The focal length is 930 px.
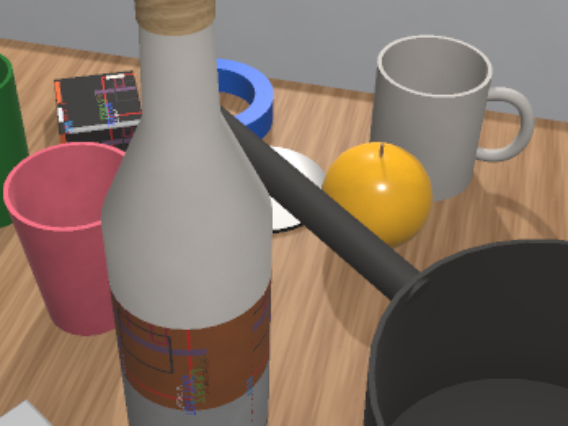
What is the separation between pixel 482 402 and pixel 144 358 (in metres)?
0.230

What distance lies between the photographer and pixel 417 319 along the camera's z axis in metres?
0.505

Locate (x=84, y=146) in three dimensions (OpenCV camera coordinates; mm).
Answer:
(-125, -42, 578)

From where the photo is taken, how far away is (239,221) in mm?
387

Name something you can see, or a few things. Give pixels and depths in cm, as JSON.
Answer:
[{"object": "cup", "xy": [66, 253], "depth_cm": 53.4}]

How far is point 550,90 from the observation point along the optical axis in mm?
1089

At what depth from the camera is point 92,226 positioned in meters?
0.522

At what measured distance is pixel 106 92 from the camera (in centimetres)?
75.4

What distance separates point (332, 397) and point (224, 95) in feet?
1.066

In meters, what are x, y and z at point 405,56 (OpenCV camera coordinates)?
(0.092, -0.119, 0.704)

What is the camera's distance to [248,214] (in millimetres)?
391

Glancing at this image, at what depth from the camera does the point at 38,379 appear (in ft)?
1.872

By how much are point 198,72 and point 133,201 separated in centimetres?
6.5

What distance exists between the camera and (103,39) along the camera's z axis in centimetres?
118.9
